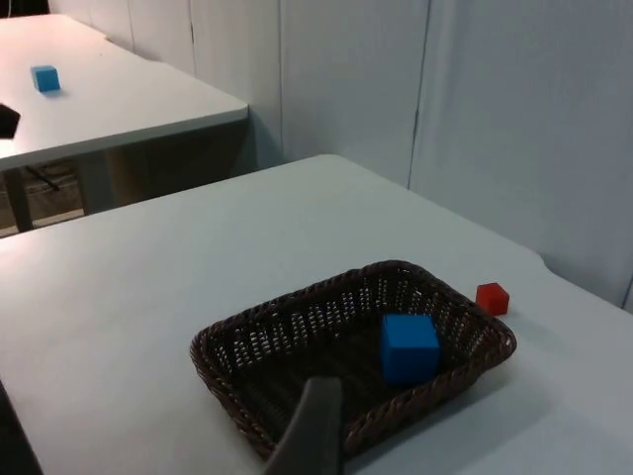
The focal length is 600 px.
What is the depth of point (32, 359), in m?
0.649
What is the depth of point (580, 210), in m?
0.800
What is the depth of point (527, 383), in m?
0.645
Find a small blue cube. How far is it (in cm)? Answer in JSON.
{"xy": [45, 76], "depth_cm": 142.5}
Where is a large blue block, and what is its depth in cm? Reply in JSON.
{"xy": [410, 347], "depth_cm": 58.7}
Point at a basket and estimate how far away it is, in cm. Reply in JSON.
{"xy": [248, 341], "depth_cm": 61.8}
